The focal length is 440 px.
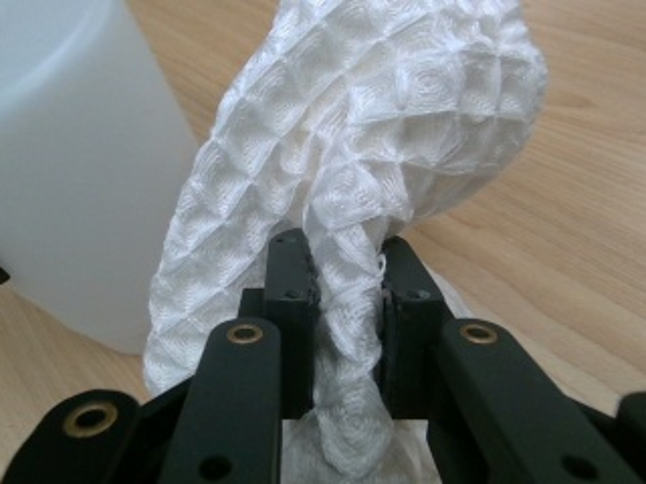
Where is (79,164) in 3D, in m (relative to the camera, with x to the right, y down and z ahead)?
(-0.063, -0.020, 0.110)

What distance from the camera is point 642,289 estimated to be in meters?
0.17

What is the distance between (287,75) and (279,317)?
51 millimetres

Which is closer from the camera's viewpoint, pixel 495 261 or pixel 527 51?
pixel 527 51

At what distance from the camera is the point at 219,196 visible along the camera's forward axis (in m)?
0.10

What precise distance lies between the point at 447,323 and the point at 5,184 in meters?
0.10

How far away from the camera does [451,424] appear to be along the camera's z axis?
0.07m

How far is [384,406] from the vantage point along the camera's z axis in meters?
0.08

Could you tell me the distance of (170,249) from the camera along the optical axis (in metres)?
0.10

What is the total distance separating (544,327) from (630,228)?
0.193 ft

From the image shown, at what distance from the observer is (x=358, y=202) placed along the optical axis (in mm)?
87

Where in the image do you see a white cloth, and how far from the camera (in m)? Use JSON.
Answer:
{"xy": [358, 132], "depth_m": 0.088}

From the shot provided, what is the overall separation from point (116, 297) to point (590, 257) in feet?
0.59

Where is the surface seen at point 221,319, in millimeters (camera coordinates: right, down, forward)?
(-24, 18, 102)

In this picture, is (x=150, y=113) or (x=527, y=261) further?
(x=527, y=261)

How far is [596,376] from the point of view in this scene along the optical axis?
0.504ft

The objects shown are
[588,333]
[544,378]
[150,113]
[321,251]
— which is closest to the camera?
[544,378]

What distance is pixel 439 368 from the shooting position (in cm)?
7.4
